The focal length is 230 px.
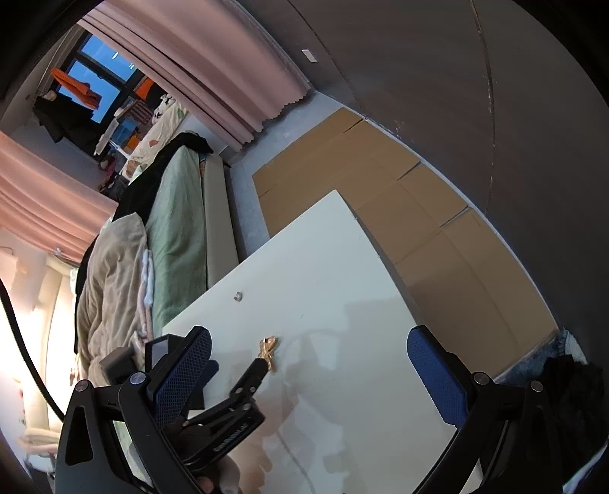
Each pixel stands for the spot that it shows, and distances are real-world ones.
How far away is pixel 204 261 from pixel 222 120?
3.495 ft

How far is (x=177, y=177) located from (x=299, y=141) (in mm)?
678

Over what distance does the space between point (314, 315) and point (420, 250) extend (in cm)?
51.2

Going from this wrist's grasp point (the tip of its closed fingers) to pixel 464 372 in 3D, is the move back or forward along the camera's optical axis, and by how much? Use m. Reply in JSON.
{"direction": "back", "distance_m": 0.063}

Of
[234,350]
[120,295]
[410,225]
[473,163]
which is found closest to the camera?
[234,350]

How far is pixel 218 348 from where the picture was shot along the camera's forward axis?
0.306 metres

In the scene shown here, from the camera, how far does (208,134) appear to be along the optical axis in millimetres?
1348

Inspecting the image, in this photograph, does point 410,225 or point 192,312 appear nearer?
point 192,312

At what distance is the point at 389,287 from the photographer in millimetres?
206

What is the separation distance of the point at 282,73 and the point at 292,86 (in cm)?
12.2

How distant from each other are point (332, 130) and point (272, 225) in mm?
584

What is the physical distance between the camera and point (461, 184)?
22.83 inches

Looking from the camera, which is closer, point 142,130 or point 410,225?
point 410,225

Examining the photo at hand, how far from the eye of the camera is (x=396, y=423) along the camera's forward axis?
0.156 meters

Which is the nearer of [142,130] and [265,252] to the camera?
[265,252]

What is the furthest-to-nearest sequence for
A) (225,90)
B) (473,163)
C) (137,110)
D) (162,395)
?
(137,110), (225,90), (473,163), (162,395)

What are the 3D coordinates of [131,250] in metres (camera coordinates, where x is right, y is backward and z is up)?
(-0.574, -0.606, 0.034)

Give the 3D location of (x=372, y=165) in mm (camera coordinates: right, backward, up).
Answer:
(251, -844, 377)

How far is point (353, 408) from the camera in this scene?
0.598 feet

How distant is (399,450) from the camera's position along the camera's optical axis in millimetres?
143

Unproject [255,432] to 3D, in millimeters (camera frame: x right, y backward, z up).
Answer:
(-64, -223, -206)

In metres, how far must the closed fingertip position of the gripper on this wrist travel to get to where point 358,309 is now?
0.099

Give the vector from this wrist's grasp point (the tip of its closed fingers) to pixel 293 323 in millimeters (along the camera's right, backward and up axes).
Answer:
(-17, -124, -32)

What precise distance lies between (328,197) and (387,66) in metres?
0.528

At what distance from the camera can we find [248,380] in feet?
0.612

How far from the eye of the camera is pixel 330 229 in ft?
0.879

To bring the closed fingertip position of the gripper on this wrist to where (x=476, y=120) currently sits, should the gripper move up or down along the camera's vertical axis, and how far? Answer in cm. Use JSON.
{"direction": "up", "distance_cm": 32.6}
